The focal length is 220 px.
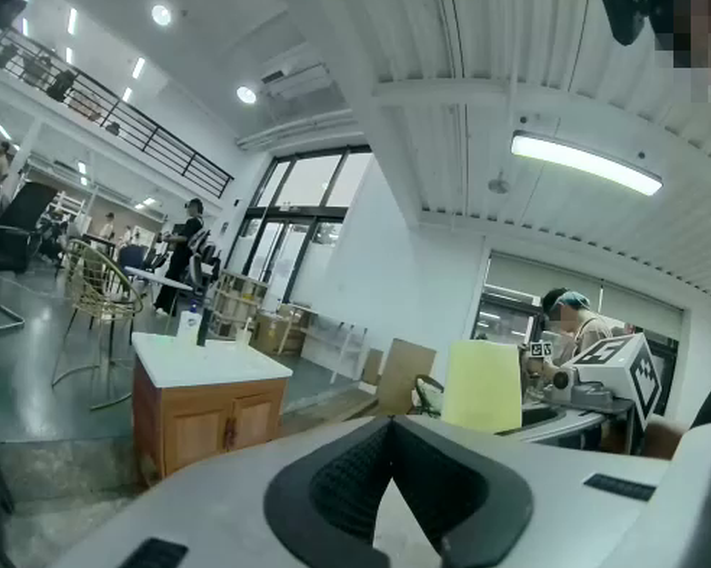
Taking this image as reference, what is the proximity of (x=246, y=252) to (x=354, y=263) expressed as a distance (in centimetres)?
316.9

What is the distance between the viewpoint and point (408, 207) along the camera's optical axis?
2745 millimetres

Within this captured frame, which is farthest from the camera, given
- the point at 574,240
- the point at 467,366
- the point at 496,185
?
the point at 574,240

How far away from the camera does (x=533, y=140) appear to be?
3.621ft

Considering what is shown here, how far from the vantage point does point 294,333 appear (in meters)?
3.10

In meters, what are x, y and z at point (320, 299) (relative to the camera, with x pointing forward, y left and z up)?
(3.518, 0.572, -0.251)

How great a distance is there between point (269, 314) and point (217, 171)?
4.87 m

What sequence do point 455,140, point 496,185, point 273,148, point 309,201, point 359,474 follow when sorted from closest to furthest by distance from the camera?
point 359,474 → point 496,185 → point 455,140 → point 309,201 → point 273,148

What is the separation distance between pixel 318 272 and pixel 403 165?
2425 millimetres

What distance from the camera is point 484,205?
2.43 metres

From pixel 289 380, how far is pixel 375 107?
2.61m

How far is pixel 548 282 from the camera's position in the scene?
7.606ft

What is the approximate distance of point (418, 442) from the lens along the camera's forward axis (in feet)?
0.24

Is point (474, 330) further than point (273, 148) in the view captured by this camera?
No

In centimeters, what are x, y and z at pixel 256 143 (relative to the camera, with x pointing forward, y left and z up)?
(562.4, 286.6, 400.8)

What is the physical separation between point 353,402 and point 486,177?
2865 millimetres

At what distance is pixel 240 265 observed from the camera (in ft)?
16.66

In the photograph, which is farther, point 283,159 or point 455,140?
point 283,159

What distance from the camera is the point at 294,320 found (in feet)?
10.17

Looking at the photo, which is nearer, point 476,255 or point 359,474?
point 359,474

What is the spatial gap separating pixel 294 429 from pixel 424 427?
1.69 m

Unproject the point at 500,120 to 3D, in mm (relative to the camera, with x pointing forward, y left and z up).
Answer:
(1333, -1102, 1360)

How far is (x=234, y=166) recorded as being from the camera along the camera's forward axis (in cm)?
565.0
